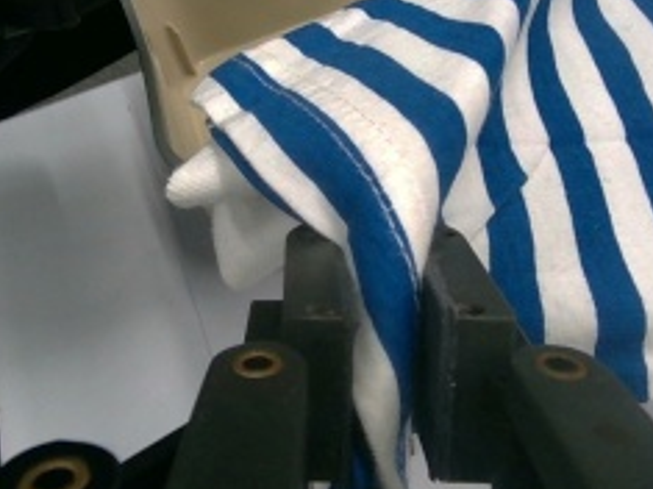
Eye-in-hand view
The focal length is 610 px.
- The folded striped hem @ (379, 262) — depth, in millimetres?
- about 88 millimetres
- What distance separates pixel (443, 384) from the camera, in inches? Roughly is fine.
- about 3 inches
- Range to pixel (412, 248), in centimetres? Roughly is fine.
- about 9 centimetres
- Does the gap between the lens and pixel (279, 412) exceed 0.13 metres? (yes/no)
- no
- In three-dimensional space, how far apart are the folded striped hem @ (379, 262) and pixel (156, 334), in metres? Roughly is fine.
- about 0.23 metres
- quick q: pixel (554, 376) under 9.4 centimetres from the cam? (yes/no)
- yes
